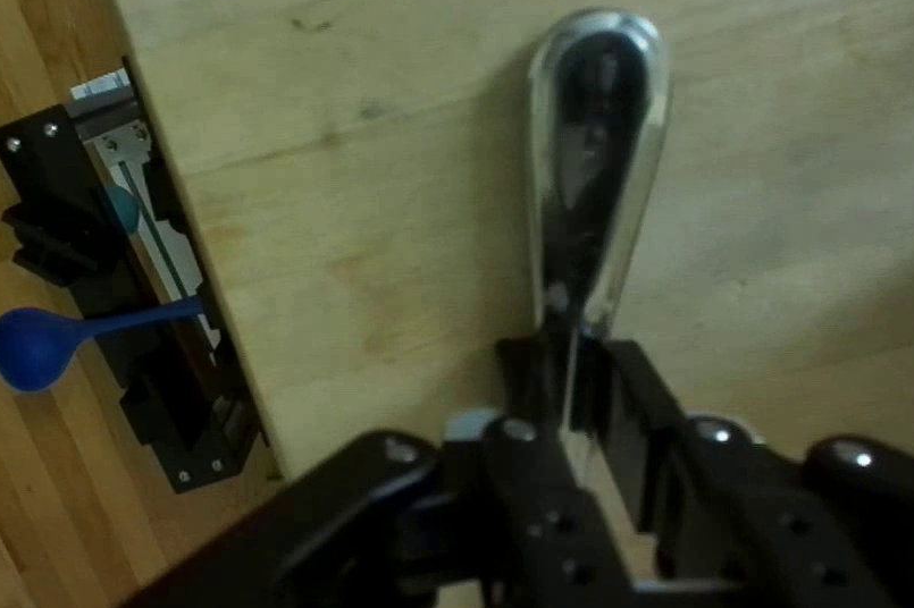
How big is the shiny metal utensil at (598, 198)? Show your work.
Actual size ≈ 5.9 cm
Edges: (598, 9), (598, 338)
Size in pixels = 338 - 9 = 329 px
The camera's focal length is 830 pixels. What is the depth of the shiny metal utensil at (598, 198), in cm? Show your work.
Distance from the camera = focal length · actual size / size in pixels = 830 · 5.9 / 329 = 14.9 cm
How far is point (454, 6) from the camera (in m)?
0.145
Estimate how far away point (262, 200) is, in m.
0.157
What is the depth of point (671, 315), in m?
0.165
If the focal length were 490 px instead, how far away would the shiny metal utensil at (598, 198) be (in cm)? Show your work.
Distance from the camera = focal length · actual size / size in pixels = 490 · 5.9 / 329 = 8.8 cm
